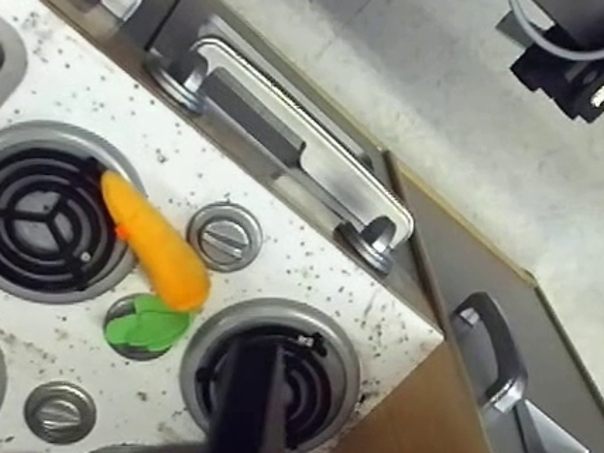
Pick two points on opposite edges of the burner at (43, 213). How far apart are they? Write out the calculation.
Actual size ~ 12.8 cm
Endpoints: (35, 300), (52, 123)
Apparent size = sqrt((52 - 35)**2 + (300 - 123)**2) = 178 px
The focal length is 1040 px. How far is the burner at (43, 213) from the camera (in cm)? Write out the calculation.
Distance = focal length * actual size / apparent size = 1040 * 12.8 / 178 = 74.8 cm
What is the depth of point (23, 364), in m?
0.761
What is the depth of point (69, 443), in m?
0.786
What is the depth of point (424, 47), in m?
1.249
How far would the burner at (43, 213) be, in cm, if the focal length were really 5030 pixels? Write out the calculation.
Distance = focal length * actual size / apparent size = 5030 * 12.8 / 178 = 361.7 cm
